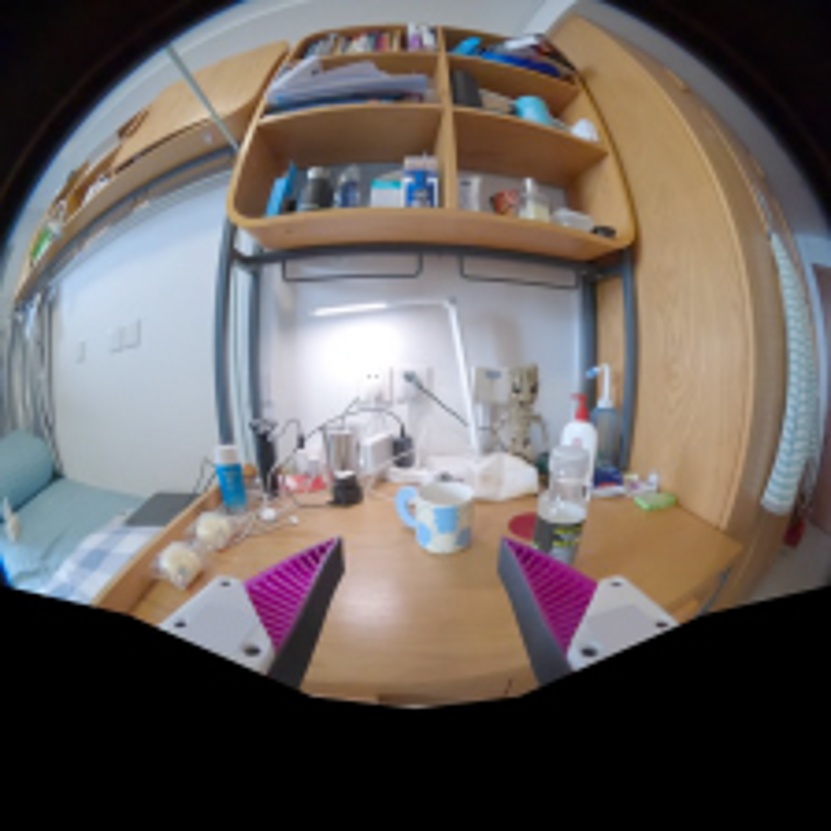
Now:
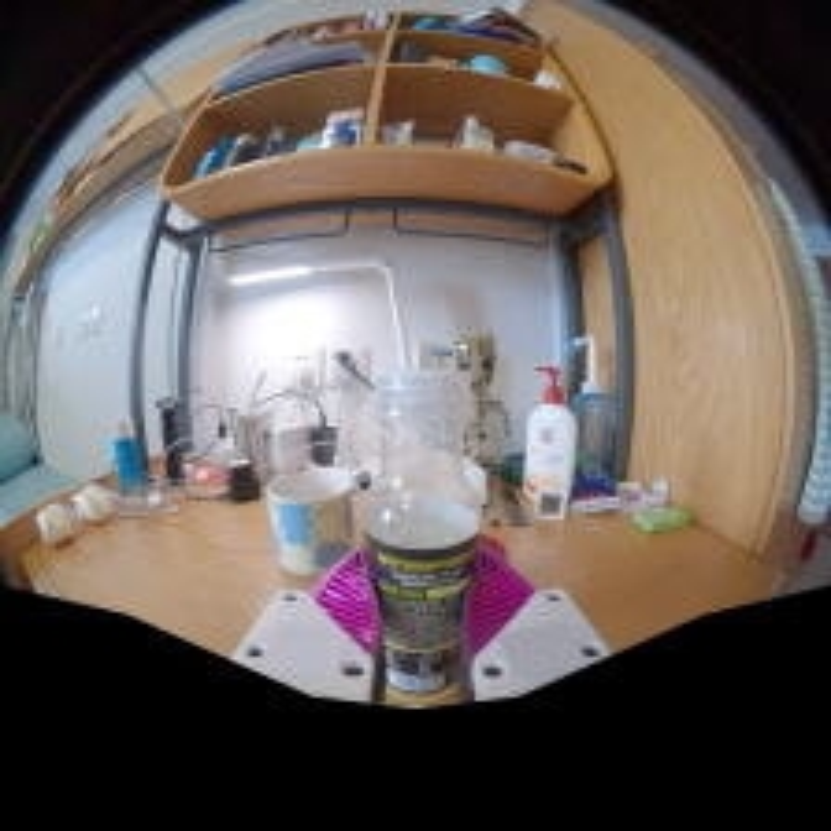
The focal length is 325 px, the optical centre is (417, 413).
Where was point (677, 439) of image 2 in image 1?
[666, 445]
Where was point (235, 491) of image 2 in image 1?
[345, 497]
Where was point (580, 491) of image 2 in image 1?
[598, 481]
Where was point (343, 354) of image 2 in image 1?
[409, 373]
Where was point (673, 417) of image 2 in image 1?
[664, 429]
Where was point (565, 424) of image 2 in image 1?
[589, 435]
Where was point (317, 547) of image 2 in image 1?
[459, 532]
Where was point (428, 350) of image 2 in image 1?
[482, 372]
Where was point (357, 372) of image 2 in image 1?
[424, 389]
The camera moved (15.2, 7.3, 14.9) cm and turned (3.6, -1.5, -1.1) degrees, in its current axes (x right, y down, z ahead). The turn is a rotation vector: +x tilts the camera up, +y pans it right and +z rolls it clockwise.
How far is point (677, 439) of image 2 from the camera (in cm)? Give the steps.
Match in image 1: (666, 445)
Lens distortion: too large to triangulate
Estimated depth ≈ 36.0 cm
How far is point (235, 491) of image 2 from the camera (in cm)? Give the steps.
Match in image 1: (345, 497)
Lens distortion: too large to triangulate
Estimated depth ≈ 42.5 cm
